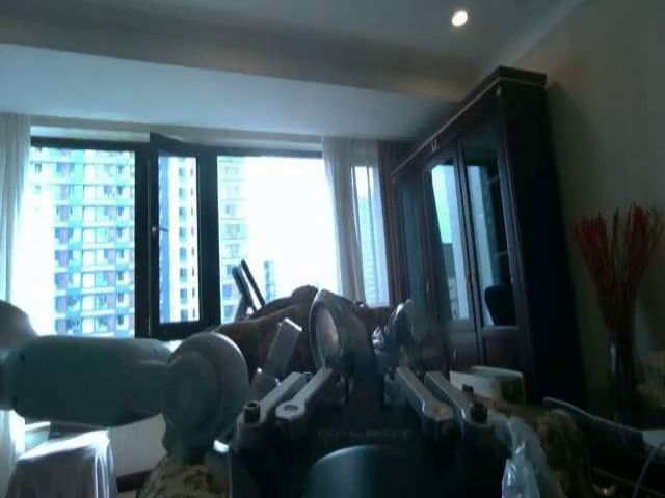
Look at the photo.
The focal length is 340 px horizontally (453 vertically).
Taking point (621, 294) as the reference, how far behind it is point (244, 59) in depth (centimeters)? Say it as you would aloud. fifty-nine centimetres
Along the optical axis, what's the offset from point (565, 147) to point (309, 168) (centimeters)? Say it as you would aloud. one hundred thirty-three centimetres
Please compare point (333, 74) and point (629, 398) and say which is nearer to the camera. point (629, 398)
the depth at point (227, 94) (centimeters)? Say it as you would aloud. two hundred fifty-six centimetres
